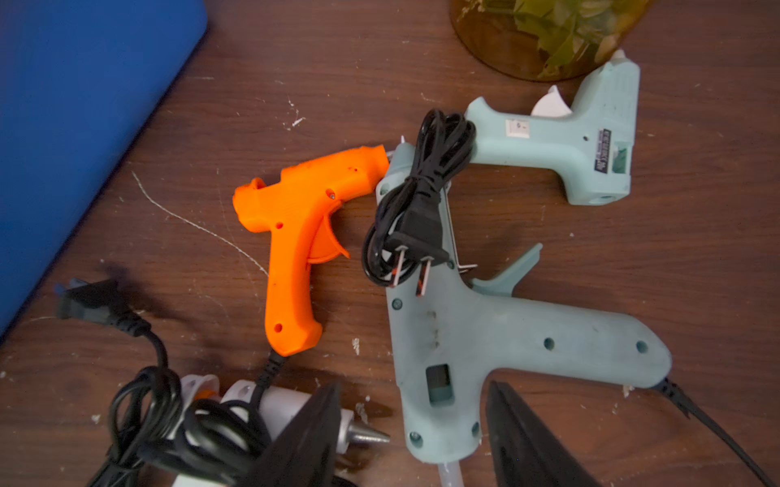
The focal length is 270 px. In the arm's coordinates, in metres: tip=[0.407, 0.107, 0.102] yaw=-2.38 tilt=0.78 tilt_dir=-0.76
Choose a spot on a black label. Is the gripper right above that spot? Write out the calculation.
Black label: at (603, 150)
Where the gripper would land: (417, 384)
Offset right in the image: about 0.119 m
Offset up in the image: about 0.127 m
Image right, in the arm's axes = (cos(yaw), sin(yaw)) = (cos(-2.38), sin(-2.38)) = (-0.724, -0.690)
Image up, in the arm's axes = (-sin(yaw), cos(yaw)) = (0.690, -0.724)
Move = offset right * image right + offset up * image up = 0.119 * (-0.724, -0.690) + 0.127 * (0.690, -0.724) = (0.001, -0.174) m
New position = tip + move = (0.407, 0.107) + (0.001, -0.174) = (0.408, -0.067) m
Distance to move = sqrt(0.001^2 + (-0.174)^2) = 0.174 m
Lined up (within 0.02 m)? 0.174 >= 0.02, so no
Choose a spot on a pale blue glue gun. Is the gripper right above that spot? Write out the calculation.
Pale blue glue gun: at (562, 143)
Where the gripper would land: (417, 384)
Offset right in the image: about 0.092 m
Offset up in the image: about 0.129 m
Image right, in the arm's axes = (cos(yaw), sin(yaw)) = (cos(-2.38), sin(-2.38)) = (-0.724, -0.690)
Image up, in the arm's axes = (-sin(yaw), cos(yaw)) = (0.690, -0.724)
Move = offset right * image right + offset up * image up = 0.092 * (-0.724, -0.690) + 0.129 * (0.690, -0.724) = (0.022, -0.157) m
New position = tip + move = (0.407, 0.107) + (0.022, -0.157) = (0.429, -0.050) m
Distance to move = sqrt(0.022^2 + (-0.157)^2) = 0.159 m
Lined up (within 0.02 m)? 0.159 >= 0.02, so no
